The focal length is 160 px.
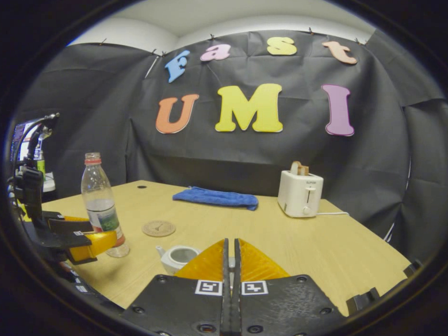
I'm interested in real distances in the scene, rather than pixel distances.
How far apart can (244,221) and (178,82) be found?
1.12 meters

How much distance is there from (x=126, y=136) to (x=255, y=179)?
1.04 m

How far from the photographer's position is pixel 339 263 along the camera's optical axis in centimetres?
18.5

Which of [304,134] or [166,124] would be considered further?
[166,124]

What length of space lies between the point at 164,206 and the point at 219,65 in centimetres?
101.1

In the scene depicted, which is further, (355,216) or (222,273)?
(355,216)

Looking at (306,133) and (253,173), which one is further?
(253,173)

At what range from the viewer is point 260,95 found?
0.71 metres

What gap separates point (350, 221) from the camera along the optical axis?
369 mm

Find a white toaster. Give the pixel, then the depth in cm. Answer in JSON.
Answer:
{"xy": [300, 193], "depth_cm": 45.9}

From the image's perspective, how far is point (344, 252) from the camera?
0.22m

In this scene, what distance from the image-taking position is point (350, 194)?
55.2cm

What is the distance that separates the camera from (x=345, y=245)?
23.9cm

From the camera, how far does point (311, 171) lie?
0.65 meters

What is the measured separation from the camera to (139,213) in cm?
45.1

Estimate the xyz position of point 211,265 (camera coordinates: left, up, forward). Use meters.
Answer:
(0.010, -0.079, 0.089)

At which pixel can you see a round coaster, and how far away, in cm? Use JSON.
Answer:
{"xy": [159, 228], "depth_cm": 35.8}

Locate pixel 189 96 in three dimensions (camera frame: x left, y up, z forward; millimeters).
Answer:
(233, 537, 895)

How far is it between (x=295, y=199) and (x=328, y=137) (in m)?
0.39

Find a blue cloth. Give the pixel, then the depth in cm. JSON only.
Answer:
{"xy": [216, 197], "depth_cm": 63.5}
